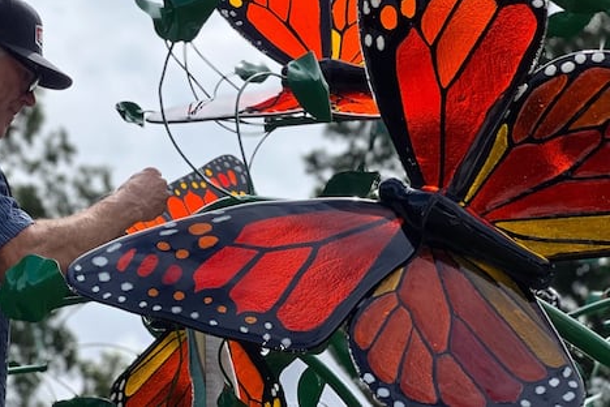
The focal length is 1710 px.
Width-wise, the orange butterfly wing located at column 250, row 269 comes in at 0.20 metres.
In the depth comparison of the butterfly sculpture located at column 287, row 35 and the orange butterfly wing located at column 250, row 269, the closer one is the orange butterfly wing.
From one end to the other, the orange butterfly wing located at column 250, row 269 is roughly 0.48 metres.
